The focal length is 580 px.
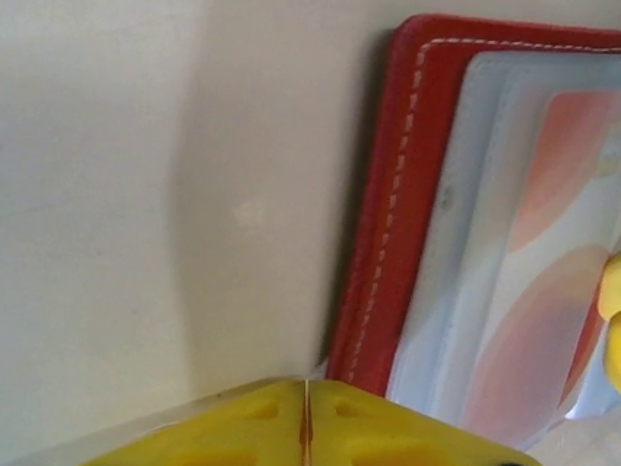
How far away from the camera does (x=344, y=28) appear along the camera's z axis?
0.239 feet

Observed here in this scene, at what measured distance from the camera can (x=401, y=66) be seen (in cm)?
7.5

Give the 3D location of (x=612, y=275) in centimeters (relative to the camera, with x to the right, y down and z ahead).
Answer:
(6.8, 0.9, 13.2)

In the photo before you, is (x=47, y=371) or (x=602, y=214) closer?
(x=47, y=371)

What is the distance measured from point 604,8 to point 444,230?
52 millimetres

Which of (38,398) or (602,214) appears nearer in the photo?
(38,398)

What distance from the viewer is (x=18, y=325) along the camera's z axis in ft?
0.21

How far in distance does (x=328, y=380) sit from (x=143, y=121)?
0.05 meters

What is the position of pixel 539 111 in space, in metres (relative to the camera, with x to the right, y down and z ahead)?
(0.038, -0.020, 0.096)

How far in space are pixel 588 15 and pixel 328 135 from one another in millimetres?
58

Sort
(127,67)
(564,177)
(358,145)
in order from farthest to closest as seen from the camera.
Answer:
1. (564,177)
2. (358,145)
3. (127,67)

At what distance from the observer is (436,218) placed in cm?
9.0

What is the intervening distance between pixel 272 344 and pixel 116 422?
0.03 meters

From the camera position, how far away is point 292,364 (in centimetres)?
9.5

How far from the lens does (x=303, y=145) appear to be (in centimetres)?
7.7

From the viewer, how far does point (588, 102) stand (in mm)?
104

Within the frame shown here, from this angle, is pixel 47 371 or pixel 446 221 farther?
pixel 446 221

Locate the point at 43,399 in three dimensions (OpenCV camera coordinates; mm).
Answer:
(-33, 21, 71)

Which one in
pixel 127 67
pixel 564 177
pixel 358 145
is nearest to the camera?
pixel 127 67

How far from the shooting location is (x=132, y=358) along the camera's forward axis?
7.6 cm

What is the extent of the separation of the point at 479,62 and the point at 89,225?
5.8 cm

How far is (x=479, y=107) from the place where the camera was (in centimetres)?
8.6
